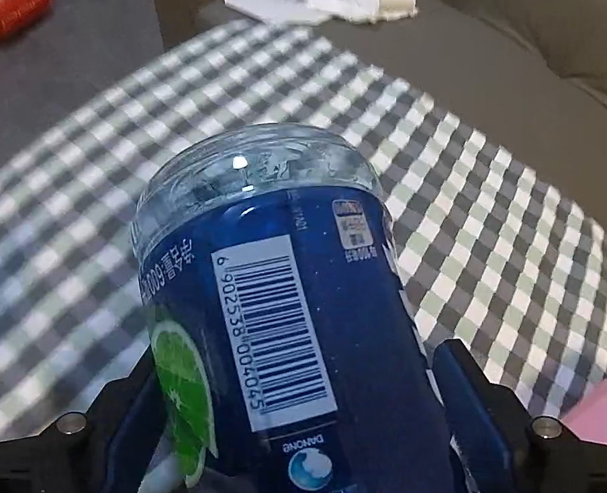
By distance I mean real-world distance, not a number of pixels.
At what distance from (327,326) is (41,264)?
0.421 feet

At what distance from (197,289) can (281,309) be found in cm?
1.8

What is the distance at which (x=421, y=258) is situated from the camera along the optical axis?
6.88 inches

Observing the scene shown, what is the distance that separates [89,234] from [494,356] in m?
0.18

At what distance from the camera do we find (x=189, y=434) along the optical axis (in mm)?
77

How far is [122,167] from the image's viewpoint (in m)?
0.17

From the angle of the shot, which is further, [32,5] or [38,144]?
[32,5]

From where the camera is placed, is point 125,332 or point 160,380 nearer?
point 160,380

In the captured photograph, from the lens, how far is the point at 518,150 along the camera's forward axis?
21.61 inches

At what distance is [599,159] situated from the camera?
0.58 meters

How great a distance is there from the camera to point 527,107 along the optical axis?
606mm

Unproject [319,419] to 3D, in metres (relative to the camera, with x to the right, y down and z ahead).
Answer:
(0.003, 0.031, 0.070)

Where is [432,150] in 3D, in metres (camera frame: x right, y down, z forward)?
(0.068, -0.050, 0.207)

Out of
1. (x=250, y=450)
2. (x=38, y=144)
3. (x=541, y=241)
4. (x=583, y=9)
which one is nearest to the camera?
(x=250, y=450)

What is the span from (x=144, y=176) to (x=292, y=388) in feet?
0.44

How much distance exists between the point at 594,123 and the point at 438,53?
13.54 inches

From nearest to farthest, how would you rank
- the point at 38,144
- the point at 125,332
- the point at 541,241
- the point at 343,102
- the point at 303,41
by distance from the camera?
1. the point at 125,332
2. the point at 38,144
3. the point at 541,241
4. the point at 343,102
5. the point at 303,41

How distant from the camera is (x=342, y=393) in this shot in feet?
0.24

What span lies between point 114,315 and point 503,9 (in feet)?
2.98

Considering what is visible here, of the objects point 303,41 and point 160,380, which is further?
point 303,41

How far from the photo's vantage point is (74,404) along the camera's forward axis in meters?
0.12

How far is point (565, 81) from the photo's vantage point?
685 millimetres

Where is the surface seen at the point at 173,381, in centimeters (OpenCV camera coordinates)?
(-2.7, 2.9, 8.2)
